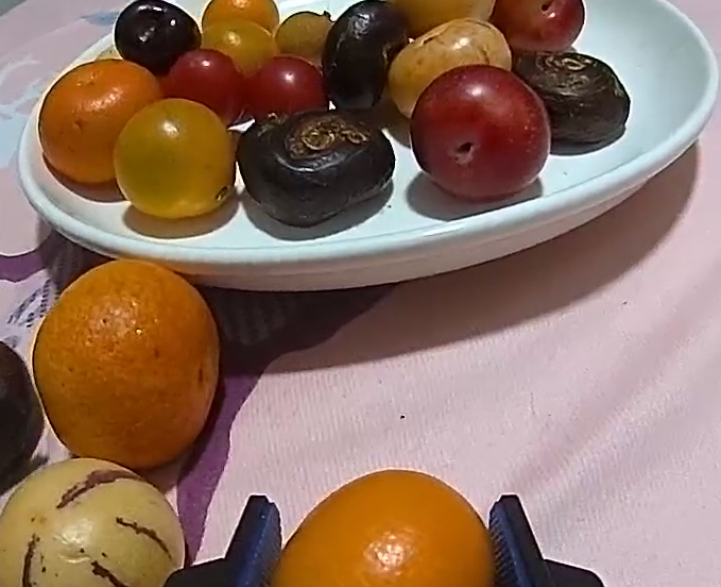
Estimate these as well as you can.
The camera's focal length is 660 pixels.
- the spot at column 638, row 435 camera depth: 13.4 centimeters
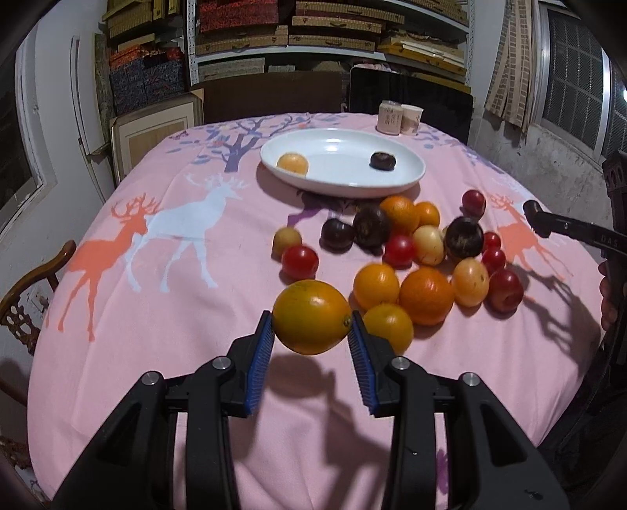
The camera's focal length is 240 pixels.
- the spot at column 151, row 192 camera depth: 30.0 centimeters
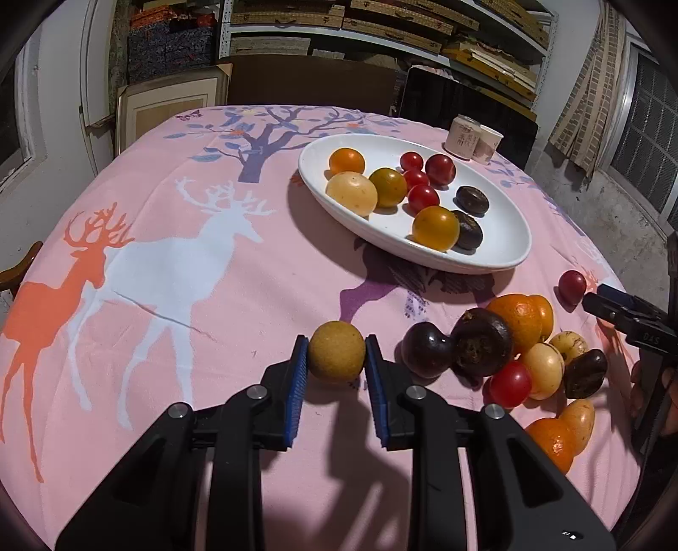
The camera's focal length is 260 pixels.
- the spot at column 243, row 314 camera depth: 14.6 centimeters
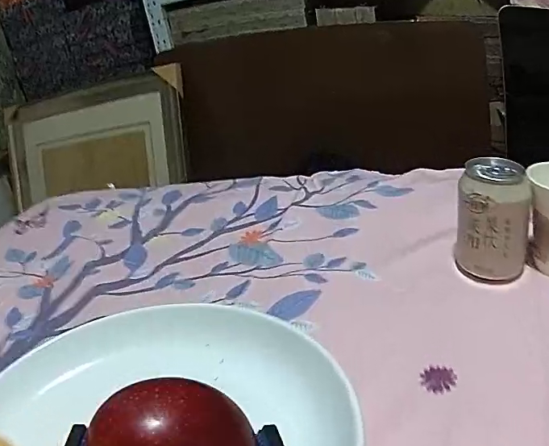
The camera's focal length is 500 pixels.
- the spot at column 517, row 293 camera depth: 37.8 centimeters
